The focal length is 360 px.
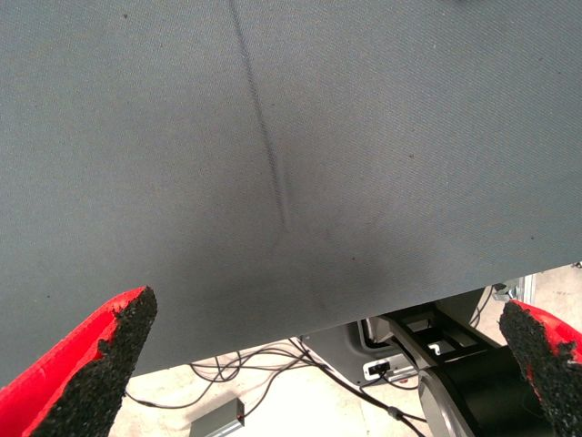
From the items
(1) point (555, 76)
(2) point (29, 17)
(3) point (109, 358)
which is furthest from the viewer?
(1) point (555, 76)

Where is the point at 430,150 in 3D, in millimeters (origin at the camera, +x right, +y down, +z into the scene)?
(66, -35, 174)

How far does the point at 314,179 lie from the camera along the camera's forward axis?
170 millimetres

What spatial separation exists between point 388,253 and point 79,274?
0.509 ft

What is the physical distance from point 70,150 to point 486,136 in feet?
0.641

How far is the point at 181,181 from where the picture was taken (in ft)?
0.532

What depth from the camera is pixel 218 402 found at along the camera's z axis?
1.182 m

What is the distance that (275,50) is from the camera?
5.91 inches

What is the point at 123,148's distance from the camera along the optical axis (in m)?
0.154

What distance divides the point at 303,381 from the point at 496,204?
1.128 meters

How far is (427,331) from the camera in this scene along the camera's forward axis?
0.697 m

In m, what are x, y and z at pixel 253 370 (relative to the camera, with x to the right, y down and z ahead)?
(-0.144, 0.486, 1.157)

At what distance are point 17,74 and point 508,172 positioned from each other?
23.0 centimetres

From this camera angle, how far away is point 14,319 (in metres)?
0.172

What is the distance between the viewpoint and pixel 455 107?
6.67 inches

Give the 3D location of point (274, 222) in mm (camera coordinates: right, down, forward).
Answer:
(-11, 0, 174)

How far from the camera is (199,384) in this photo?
3.795 feet

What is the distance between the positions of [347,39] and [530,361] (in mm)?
136

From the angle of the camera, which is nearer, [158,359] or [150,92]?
[150,92]

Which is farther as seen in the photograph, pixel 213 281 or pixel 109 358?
pixel 213 281

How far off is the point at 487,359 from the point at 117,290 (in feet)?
1.506

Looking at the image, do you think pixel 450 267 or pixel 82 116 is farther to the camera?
pixel 450 267

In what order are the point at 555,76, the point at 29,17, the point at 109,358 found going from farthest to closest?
the point at 555,76
the point at 29,17
the point at 109,358
